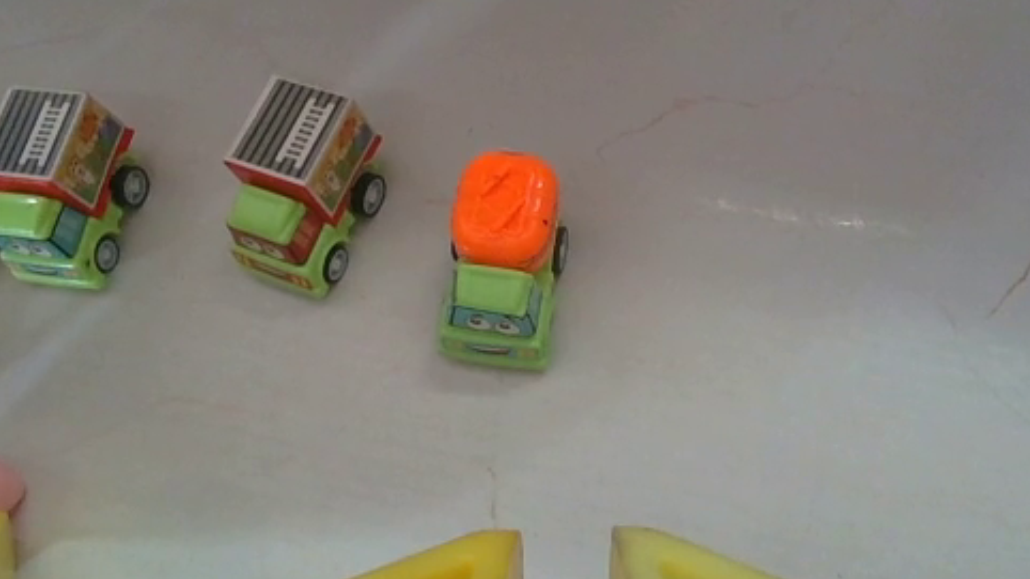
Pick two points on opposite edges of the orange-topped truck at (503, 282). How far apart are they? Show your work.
Real size: about 5.5 cm
Edges: (493, 366), (519, 154)
Size in pixels = sqrt((519 - 493)^2 + (366 - 154)^2) = 214 px
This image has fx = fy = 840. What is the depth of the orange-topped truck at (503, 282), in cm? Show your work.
Depth = focal length * real size / size in pixels = 840 * 5.5 / 214 = 21.6 cm
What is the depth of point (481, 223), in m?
0.20
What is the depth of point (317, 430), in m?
0.23
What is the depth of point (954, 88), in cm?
24.1
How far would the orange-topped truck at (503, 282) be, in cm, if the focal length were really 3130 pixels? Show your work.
Depth = focal length * real size / size in pixels = 3130 * 5.5 / 214 = 80.4 cm
